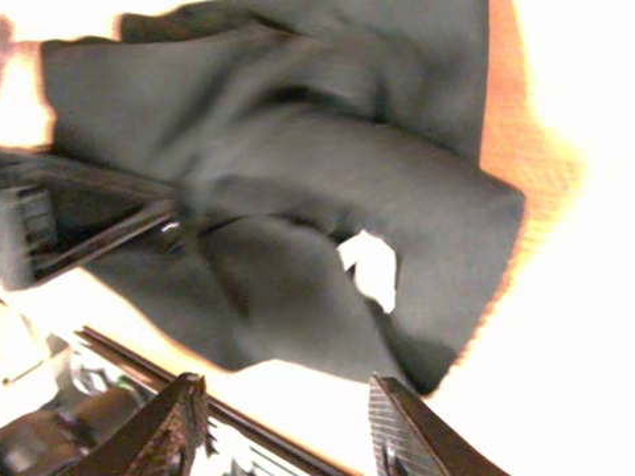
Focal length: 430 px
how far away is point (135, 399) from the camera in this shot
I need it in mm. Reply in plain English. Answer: About 427 mm from the camera.
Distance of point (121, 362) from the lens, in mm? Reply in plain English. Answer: I'd estimate 452 mm.
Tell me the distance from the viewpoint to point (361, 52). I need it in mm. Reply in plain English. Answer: Point (361, 52) sits about 183 mm away.
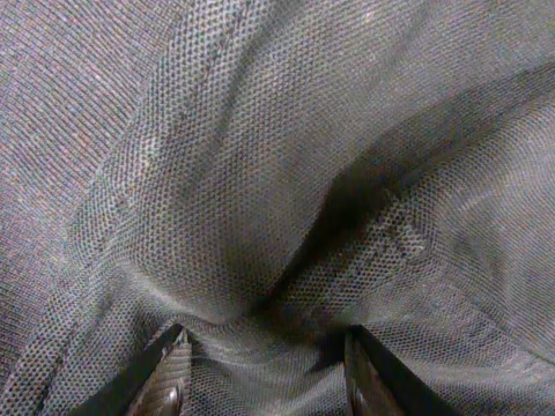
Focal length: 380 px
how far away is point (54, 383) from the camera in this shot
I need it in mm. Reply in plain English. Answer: About 89 mm from the camera.
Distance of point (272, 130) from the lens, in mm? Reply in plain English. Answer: I'd estimate 81 mm.
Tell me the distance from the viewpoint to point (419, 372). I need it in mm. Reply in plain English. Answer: Point (419, 372) sits about 109 mm away.
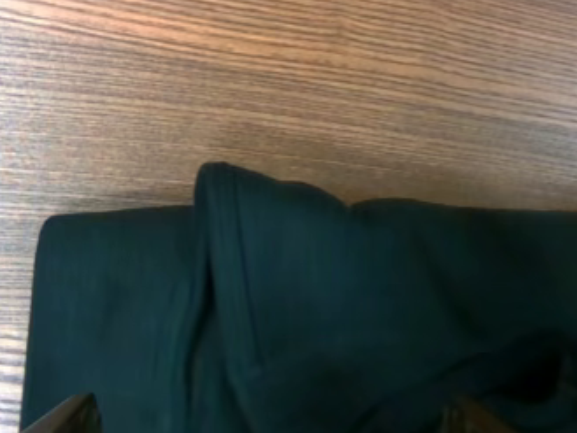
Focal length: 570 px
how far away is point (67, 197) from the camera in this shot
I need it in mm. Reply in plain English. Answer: About 224 mm from the camera.
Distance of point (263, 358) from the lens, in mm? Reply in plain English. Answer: I'd estimate 227 mm.
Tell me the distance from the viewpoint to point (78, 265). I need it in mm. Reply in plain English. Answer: Point (78, 265) sits about 218 mm away.
